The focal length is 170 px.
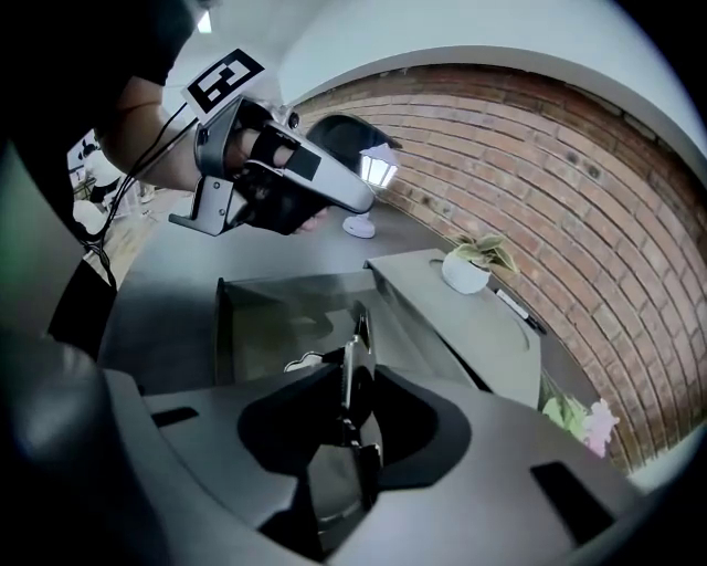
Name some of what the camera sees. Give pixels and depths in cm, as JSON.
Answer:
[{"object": "container", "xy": [238, 332], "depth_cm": 13.8}]

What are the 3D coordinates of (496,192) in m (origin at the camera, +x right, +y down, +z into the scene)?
(0.438, -0.285, 0.394)

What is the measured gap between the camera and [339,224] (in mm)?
394

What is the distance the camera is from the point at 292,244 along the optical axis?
278 millimetres

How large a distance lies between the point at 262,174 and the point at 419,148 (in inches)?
29.08

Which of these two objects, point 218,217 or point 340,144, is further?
point 340,144

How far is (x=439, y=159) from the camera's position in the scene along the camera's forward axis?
20.21 inches

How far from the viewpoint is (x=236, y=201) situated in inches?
4.29

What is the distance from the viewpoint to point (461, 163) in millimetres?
454

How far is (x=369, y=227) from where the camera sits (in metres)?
0.365

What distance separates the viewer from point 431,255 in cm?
26.7

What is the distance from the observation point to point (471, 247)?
15.8 cm

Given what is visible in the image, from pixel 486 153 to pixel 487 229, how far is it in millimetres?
259

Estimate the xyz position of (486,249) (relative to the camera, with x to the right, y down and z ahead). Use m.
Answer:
(0.146, -0.039, 0.158)

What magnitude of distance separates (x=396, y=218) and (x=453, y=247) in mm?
228

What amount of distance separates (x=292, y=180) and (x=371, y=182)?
0.243 metres

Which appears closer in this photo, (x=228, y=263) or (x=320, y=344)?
(x=320, y=344)

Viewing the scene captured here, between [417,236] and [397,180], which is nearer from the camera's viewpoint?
[417,236]
